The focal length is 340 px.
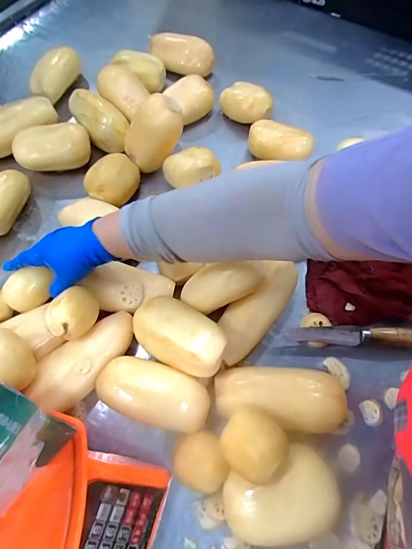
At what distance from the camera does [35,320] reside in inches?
18.08

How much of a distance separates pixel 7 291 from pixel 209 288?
0.273 metres

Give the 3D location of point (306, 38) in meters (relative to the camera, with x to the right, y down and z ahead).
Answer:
(0.236, -0.553, 0.795)

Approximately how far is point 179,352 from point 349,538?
29.3 cm

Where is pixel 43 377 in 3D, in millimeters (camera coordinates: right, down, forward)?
(-197, 125, 412)

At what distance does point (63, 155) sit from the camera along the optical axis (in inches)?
22.79

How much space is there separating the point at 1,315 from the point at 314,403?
43.2 cm

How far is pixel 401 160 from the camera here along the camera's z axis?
225mm

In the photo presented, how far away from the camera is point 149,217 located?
0.363 meters

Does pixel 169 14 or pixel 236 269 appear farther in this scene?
pixel 169 14

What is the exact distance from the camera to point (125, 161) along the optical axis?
1.881ft

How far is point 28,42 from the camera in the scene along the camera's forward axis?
2.698 feet

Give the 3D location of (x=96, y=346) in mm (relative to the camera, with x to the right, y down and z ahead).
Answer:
(-140, 93, 435)

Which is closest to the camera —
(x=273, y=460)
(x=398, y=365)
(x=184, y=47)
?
(x=273, y=460)

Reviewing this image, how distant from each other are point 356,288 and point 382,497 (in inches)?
10.40

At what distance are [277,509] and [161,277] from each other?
0.316 meters

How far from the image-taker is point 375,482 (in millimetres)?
423

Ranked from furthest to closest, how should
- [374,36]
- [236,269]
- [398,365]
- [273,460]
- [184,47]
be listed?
[374,36] → [184,47] → [398,365] → [236,269] → [273,460]

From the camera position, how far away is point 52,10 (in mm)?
845

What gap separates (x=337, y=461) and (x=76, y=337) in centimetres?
36.3

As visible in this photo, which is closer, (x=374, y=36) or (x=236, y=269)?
(x=236, y=269)

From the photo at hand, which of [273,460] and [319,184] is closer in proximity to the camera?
[319,184]

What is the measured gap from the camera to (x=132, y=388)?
1.296 feet
